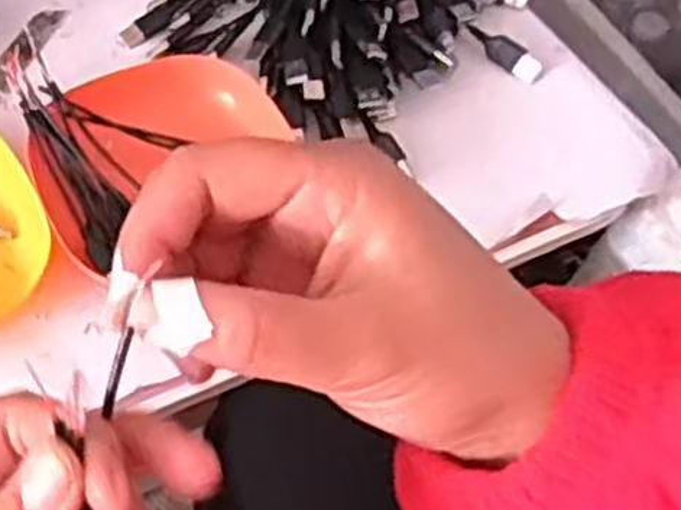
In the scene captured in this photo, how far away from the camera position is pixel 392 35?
61.0 centimetres

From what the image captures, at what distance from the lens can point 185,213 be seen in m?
0.26

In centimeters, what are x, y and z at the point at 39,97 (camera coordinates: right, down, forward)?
(-16.4, -8.6, 53.7)

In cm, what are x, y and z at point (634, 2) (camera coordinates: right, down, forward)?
(28.1, -25.4, 109.8)

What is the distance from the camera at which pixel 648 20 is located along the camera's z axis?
43.32 inches

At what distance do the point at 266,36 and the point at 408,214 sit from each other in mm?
348

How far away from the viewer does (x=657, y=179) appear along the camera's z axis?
2.038 ft

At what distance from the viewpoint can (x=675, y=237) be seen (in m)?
0.61

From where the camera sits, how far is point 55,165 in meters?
0.54

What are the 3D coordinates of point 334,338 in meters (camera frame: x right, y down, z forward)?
(-0.003, 0.020, 0.257)

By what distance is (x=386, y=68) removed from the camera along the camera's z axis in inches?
23.84

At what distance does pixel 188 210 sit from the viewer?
262mm

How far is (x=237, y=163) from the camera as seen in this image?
0.27m

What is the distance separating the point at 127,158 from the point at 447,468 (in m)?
0.32
